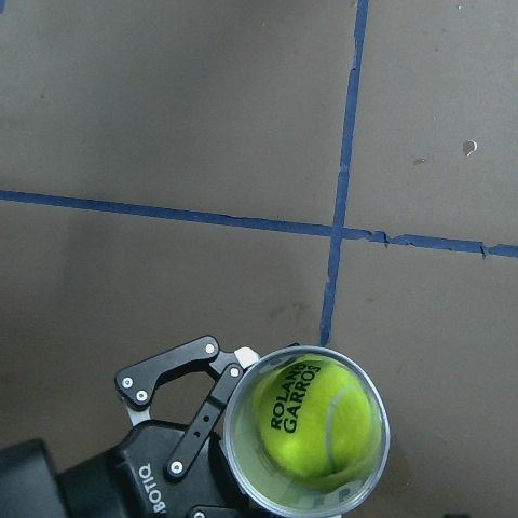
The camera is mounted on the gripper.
The real width of the yellow felt Wilson-marked tennis ball at x=318, y=431 is roughly 5.9 centimetres.
The yellow felt Wilson-marked tennis ball at x=318, y=431 lies at roughly 25.3 centimetres from the camera.
